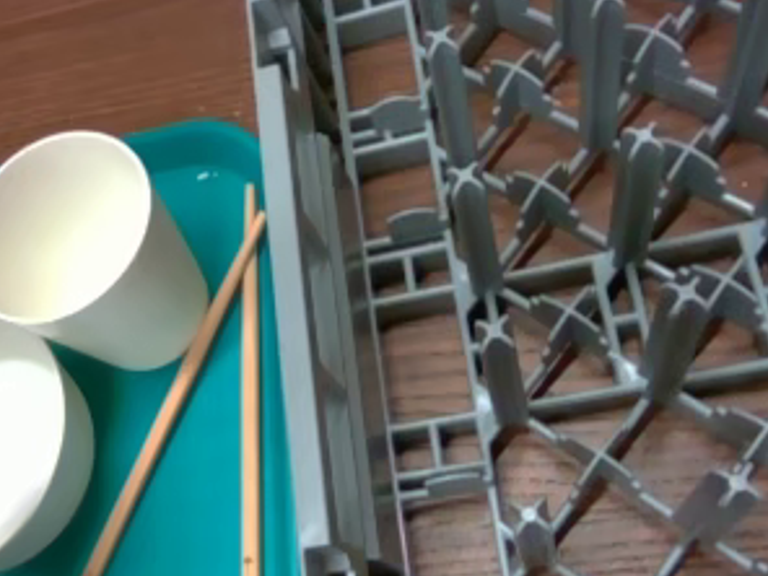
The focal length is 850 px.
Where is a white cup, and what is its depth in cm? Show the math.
Pixel: (76, 263)
Endpoints: (54, 337), (132, 153)
Size in pixels = sqrt((132 - 54)^2 + (337 - 153)^2) = 200 px
Actual size ≈ 7.3 cm
Distance from the camera = focal length * actual size / size in pixels = 850 * 7.3 / 200 = 31.0 cm
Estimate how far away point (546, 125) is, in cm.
35.0
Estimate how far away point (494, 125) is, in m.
0.34
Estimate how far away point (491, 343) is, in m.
0.26
